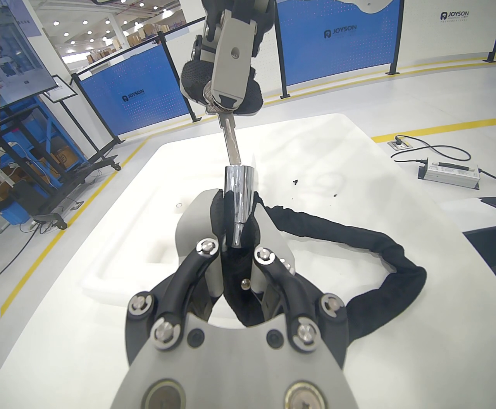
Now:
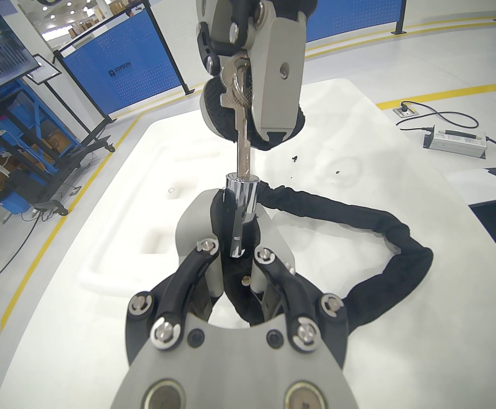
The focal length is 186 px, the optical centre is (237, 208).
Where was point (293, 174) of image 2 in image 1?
[294, 196]
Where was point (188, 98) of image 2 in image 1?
[195, 125]
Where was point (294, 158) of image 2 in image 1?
[295, 181]
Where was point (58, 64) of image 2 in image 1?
[75, 86]
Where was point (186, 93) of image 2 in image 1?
[194, 120]
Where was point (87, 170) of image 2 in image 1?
[91, 186]
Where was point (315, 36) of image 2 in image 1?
[314, 76]
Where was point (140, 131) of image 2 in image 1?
[147, 153]
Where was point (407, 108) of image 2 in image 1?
[401, 142]
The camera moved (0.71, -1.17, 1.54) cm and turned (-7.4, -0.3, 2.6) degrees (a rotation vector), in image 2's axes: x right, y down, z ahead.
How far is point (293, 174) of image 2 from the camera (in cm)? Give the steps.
Match in image 1: (294, 196)
Lens distortion: small
Without the rotation = (294, 196) rotated by (7.4, 0.3, -2.6) degrees = (295, 169)
Parallax in y = 169 - 174 = -5 px, too small to triangulate
Depth ≈ 30.0 cm
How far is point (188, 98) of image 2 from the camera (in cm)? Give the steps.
Match in image 1: (195, 125)
Lens distortion: small
Without the rotation = (195, 125) rotated by (7.4, 0.3, -2.6) degrees = (189, 97)
Parallax in x = 189 - 188 = 1 px, too small to triangulate
Depth ≈ 265.7 cm
